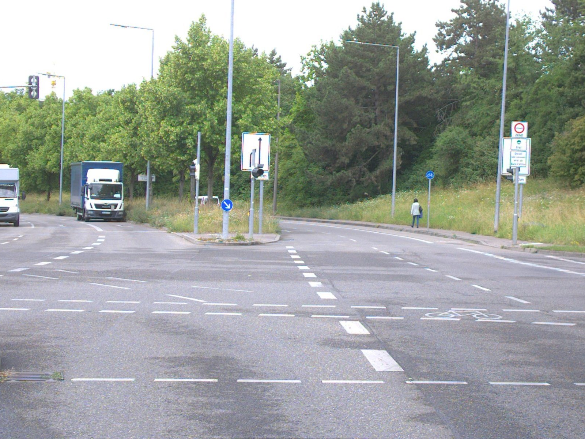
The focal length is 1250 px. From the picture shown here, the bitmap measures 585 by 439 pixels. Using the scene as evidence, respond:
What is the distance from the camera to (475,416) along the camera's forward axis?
8883mm

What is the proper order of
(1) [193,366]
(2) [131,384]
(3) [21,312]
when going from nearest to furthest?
1. (2) [131,384]
2. (1) [193,366]
3. (3) [21,312]

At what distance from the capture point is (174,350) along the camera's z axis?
12.2 metres

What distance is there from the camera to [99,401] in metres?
9.36

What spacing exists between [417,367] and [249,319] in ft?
15.3

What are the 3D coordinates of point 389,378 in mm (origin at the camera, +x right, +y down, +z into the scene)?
(821, 1338, 10610)

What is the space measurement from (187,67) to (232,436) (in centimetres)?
5605

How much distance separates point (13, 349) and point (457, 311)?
741cm

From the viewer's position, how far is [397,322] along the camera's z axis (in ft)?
51.6

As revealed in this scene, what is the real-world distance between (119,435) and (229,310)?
895 centimetres

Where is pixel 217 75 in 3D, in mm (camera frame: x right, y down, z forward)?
(-3723, -7130, 62341)

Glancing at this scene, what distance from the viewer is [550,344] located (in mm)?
13375

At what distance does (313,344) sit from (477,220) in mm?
51097

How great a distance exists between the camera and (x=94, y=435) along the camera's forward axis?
8057mm

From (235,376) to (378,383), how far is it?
124 centimetres

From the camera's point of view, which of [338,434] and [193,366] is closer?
[338,434]

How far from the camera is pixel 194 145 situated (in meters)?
61.7

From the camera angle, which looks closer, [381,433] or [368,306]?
[381,433]

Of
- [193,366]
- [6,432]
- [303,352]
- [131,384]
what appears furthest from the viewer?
[303,352]

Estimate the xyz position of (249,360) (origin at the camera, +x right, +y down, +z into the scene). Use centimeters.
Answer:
(-40, 130, 1168)

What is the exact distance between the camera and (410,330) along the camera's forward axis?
14.7m

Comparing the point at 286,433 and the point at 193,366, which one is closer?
the point at 286,433

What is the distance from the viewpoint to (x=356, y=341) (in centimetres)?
1342
